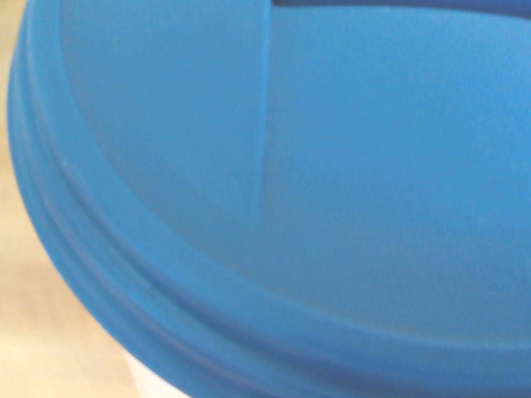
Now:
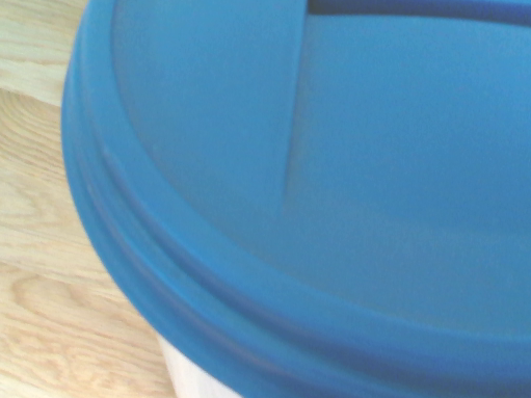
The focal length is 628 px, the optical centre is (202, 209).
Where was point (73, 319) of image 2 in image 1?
out of view
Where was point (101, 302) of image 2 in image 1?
[17, 287]
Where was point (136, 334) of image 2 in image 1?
[54, 303]
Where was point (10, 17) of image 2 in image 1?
out of view
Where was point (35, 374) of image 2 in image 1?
out of view
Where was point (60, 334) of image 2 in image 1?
out of view
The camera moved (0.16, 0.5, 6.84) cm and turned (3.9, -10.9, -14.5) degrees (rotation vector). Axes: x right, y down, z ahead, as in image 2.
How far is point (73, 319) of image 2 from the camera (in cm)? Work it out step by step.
Match in image 1: out of view, so can't triangulate
Depth by eye ~ 28.9 cm
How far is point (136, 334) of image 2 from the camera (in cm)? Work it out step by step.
Match in image 1: (54, 303)
Lens distortion: small
Corrected for the turn = (54, 303) rotated by (-3.9, 10.9, 14.5) degrees = (150, 319)
Shift in y = 319 - 334 = -15 px
Pixels from centre = 319 - 209 = 110 px
Depth = (focal length * move down - pixels from centre * move ahead) / shift = (628 * 0.5 - 110 * 6.84) / (-15) = (314 - 752.4) / (-15) = -438.4 / (-15) = 29.2 cm
